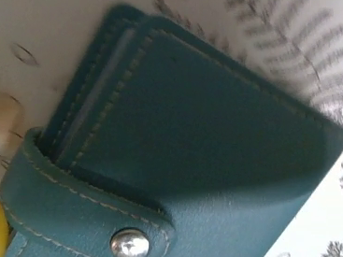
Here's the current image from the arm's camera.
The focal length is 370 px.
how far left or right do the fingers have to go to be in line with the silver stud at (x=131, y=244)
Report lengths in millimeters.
14 mm left
